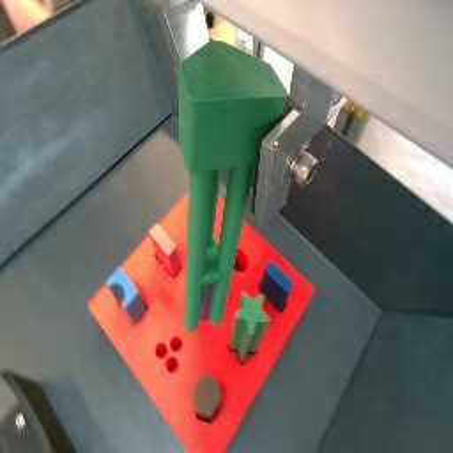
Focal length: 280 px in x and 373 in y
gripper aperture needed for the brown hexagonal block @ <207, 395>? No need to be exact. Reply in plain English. Width-wise, the brown hexagonal block @ <207, 395> comes in at 0.03 m.
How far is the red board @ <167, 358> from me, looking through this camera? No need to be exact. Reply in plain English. The red board @ <167, 358> is at a depth of 0.36 m.
